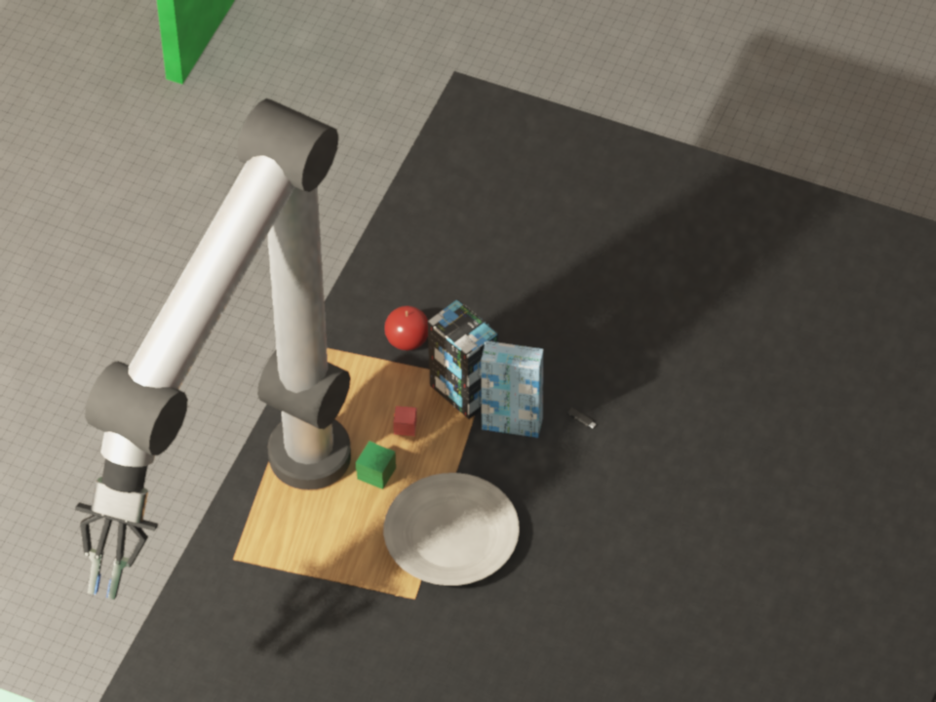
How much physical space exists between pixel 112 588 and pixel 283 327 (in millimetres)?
474

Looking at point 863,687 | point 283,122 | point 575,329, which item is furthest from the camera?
point 575,329

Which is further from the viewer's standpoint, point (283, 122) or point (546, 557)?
point (546, 557)

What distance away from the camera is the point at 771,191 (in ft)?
18.734

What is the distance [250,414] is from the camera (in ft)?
20.644

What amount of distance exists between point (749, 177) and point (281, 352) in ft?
3.163

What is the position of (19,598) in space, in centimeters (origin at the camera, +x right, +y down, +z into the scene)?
(-76.6, 42.2, 606.6)

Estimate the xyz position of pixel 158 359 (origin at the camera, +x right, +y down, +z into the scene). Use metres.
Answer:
(-0.416, 0.011, 4.775)

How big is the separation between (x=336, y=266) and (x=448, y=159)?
2.550 feet

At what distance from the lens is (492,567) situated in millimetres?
5257

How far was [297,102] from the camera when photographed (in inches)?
264.87

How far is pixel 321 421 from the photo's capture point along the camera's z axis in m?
5.231

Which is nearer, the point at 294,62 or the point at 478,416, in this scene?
the point at 478,416

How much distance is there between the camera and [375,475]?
5345 millimetres

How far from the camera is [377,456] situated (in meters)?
5.350

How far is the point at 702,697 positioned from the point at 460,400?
619mm

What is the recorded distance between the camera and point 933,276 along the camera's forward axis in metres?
5.603
